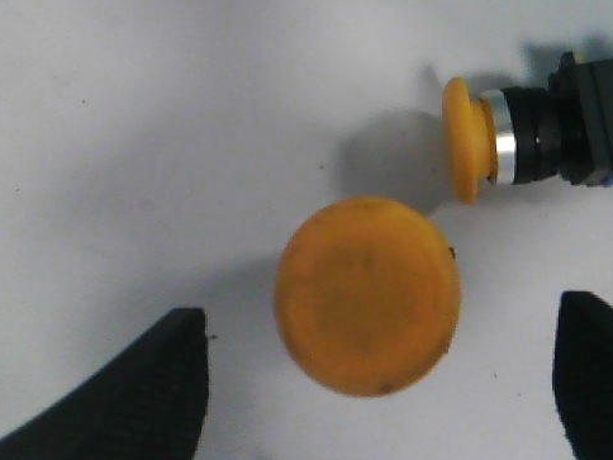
Compared to 0.021 m, is the yellow button seen at (367,280) wider? (Y/N)
Y
Camera distance of the yellow button seen at (367,280), in m?
Maybe 0.126 m.
